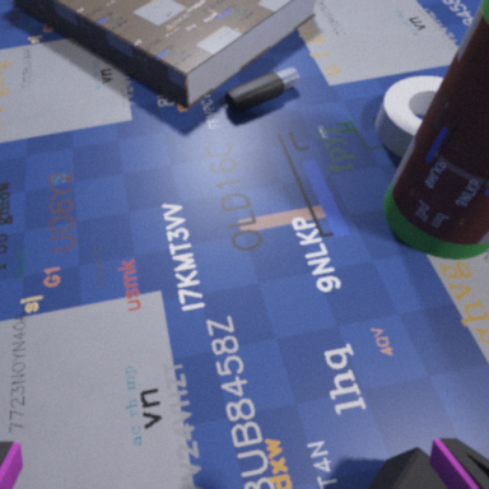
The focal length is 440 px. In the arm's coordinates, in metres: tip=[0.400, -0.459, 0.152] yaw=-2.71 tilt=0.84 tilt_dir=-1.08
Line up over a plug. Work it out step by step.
Plug: pixel (260, 89)
Spot straight below the gripper: (223, 484)
Offset right in the image ≈ 0.037 m
Offset up in the image ≈ 0.238 m
Image right, in the arm's axes = (cos(yaw), sin(yaw)) = (cos(-2.71), sin(-2.71)) = (-0.908, -0.418)
Image up, in the arm's axes = (-sin(yaw), cos(yaw)) = (0.418, -0.908)
Move = offset right × image right + offset up × image up = 0.037 × (-0.908, -0.418) + 0.238 × (0.418, -0.908) = (0.066, -0.232) m
Goal = tip + move = (0.400, -0.459) + (0.066, -0.232) = (0.466, -0.691) m
Distance to move = √(0.066² + (-0.232)²) = 0.241 m
Lined up to begin with (within 0.02 m)? 0.241 ≥ 0.02, so no
